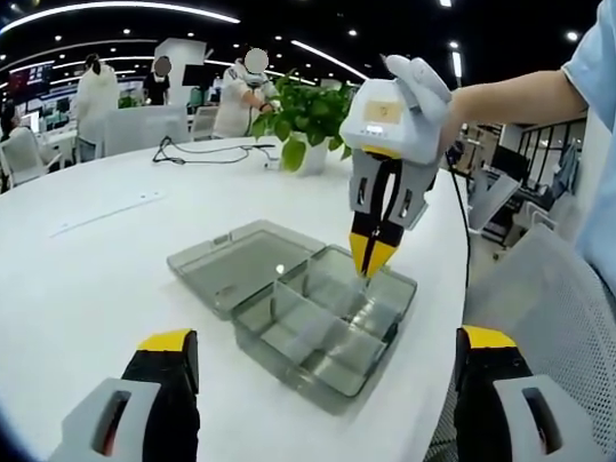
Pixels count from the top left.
For this image, determine the depth of the box at (295, 349). Give it in inches. -> 8.2
Which has the larger depth value, pixel (420, 173) or the potted plant at (313, 112)? -> potted plant at (313, 112)
Tell me which of pixel (416, 339) and pixel (311, 109) is more distant from the lens. -> pixel (311, 109)
Less than 5 in between the lens and pixel (308, 363)? Yes or no? -> No.
Please report the distance between the lens and pixel (415, 80). Give it in inches. -> 4.7
Based on this photo, what's the distance between pixel (415, 80) and pixel (308, 363)? Give it in inches. -> 9.3
distance from the box at (295, 349) to the potted plant at (313, 112)? Give it in inches. -> 23.7
